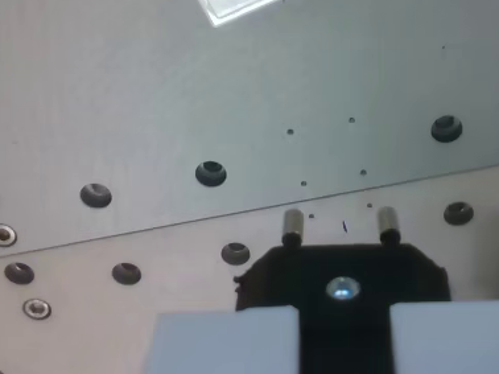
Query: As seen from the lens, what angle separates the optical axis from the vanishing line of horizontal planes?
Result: 56 deg
